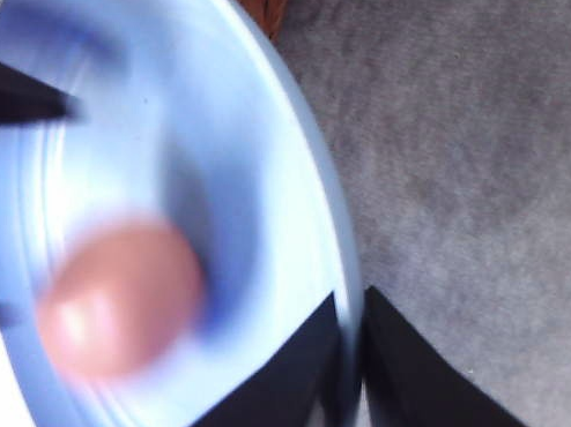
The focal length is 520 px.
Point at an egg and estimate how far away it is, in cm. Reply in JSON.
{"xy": [126, 293], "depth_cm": 16.6}
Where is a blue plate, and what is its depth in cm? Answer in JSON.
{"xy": [198, 133], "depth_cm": 16.1}
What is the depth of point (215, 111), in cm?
15.1
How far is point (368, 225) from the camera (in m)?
0.24
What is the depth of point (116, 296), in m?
0.17
